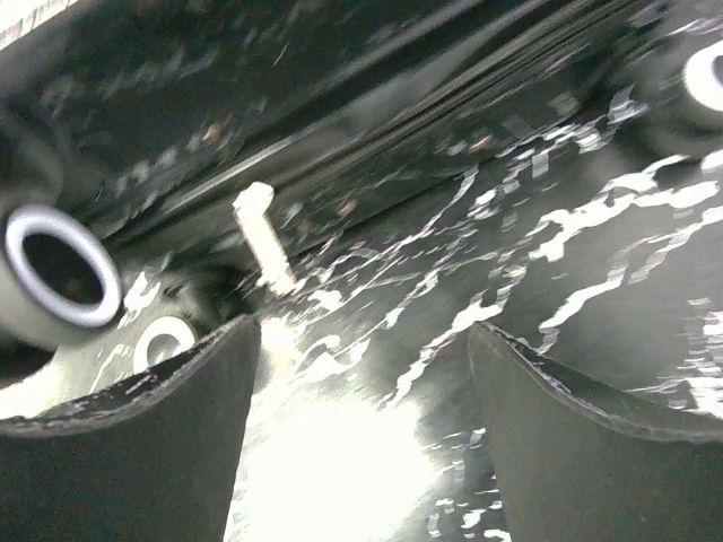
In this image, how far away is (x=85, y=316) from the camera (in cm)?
15.3

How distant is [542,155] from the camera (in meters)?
0.311

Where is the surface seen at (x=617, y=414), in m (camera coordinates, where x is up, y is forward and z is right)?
(-0.023, 0.071, 0.041)

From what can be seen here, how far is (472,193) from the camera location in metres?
0.315

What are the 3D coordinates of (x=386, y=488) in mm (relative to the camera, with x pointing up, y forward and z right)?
(-137, 284, 14)

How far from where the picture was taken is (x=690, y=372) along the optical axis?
0.869 ft

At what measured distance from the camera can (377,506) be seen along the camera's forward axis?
283 mm

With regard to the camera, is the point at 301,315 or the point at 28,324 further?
the point at 301,315

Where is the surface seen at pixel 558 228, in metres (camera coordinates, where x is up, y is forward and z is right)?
(0.032, 0.298, 0.130)

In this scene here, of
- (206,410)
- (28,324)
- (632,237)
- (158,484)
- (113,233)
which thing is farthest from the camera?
(632,237)

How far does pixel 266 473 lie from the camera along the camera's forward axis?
0.301m

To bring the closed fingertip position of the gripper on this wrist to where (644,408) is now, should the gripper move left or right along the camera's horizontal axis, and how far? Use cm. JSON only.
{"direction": "right", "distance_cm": 5.0}

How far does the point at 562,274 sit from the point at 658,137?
0.383 feet

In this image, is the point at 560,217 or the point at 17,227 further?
the point at 560,217

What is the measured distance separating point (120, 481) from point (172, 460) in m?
0.018

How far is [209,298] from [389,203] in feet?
0.475

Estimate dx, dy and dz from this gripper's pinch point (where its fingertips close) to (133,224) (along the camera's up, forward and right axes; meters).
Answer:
(0.045, 0.066, -0.112)

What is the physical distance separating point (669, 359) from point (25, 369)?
1.077 ft

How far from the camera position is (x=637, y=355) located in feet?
0.894

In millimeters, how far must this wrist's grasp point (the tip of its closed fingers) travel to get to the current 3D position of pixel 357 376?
162

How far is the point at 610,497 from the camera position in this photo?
0.064m

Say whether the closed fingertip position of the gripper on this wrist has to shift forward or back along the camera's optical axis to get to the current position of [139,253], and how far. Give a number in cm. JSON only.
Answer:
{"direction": "forward", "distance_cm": 8.5}

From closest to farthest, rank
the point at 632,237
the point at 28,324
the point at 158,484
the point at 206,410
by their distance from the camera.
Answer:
the point at 158,484
the point at 206,410
the point at 28,324
the point at 632,237

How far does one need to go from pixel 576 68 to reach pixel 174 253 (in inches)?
10.48

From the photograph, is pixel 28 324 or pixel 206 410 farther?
pixel 28 324

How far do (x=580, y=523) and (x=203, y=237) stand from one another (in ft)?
0.748

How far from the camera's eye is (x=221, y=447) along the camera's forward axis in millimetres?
112
